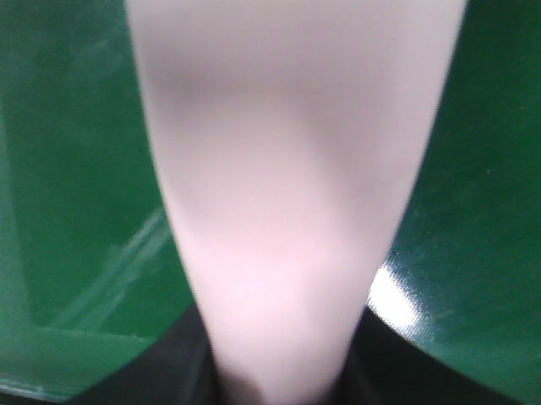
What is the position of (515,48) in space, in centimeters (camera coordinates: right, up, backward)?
(7.1, 4.1, -12.1)

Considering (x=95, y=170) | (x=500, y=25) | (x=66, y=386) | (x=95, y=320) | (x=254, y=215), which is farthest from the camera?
(x=66, y=386)

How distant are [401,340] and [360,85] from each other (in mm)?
48

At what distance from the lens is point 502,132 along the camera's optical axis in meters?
0.132

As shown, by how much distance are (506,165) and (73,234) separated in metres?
0.161

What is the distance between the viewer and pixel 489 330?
0.541 ft

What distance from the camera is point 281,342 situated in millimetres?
82

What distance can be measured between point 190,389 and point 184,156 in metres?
0.041

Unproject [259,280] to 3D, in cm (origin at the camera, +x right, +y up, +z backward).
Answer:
(-0.3, -2.3, -10.4)

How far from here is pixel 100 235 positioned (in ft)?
0.549

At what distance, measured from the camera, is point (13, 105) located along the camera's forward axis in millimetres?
147

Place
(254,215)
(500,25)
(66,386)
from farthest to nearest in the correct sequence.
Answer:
(66,386) → (500,25) → (254,215)

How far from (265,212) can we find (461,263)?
0.366ft

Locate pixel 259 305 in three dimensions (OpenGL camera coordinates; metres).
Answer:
(-0.002, -0.025, -0.091)

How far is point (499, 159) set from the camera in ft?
0.446

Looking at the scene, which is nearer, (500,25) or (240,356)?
(240,356)

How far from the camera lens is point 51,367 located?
0.669 feet

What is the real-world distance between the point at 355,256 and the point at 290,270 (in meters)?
0.024

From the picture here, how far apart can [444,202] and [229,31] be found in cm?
10.7

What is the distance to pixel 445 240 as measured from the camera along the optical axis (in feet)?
0.493

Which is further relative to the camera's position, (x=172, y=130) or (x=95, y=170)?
(x=95, y=170)

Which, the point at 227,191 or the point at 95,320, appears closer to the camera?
the point at 227,191

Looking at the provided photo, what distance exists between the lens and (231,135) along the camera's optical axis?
71 millimetres
